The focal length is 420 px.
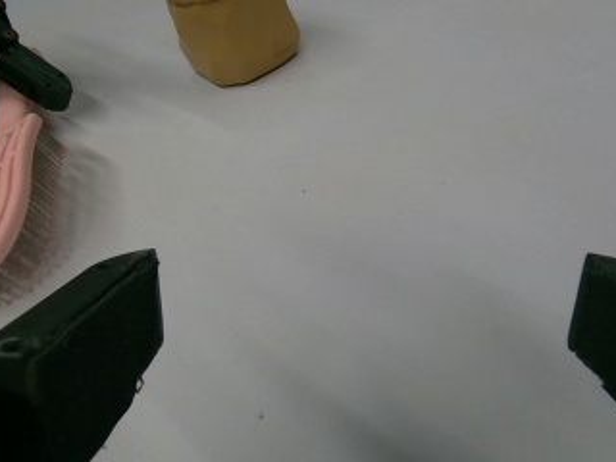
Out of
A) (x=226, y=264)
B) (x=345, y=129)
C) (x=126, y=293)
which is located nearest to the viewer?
(x=126, y=293)

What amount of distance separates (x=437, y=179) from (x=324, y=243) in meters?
0.066

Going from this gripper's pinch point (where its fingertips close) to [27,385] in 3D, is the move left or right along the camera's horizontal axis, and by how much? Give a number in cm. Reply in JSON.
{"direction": "left", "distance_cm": 4.9}

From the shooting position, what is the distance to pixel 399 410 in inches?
5.48

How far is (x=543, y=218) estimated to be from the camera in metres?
0.178

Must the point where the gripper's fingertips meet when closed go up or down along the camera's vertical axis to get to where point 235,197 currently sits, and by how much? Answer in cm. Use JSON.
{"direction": "up", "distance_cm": 2.4}

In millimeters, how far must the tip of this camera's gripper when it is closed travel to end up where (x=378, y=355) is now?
59

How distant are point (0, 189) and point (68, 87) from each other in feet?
0.352

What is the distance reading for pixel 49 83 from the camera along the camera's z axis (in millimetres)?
276

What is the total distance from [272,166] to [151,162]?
78mm

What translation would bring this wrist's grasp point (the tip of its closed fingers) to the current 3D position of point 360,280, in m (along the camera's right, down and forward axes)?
(0.009, 0.014, 0.064)

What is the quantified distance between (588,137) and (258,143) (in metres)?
0.176

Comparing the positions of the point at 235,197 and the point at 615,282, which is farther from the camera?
the point at 235,197

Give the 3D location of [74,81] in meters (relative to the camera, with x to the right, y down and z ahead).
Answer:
(-0.191, -0.122, 0.347)

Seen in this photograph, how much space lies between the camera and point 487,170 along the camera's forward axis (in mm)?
203

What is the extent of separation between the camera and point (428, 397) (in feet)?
0.460

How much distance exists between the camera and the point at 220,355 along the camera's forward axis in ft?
0.542

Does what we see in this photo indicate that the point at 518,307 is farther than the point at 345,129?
No

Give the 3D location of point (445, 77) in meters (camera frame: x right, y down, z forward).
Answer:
(0.087, -0.097, 0.261)

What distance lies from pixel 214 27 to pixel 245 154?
8.8 centimetres

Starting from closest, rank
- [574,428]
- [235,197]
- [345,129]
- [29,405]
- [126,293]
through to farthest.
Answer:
1. [29,405]
2. [126,293]
3. [574,428]
4. [235,197]
5. [345,129]

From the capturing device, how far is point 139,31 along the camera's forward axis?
391 mm

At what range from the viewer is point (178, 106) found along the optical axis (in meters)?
0.292

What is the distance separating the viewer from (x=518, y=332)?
14.8cm

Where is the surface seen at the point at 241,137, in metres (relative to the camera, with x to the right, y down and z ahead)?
(-0.040, -0.057, 0.256)

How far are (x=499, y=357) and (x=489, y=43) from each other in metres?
0.227

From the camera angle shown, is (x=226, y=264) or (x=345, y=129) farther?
(x=345, y=129)
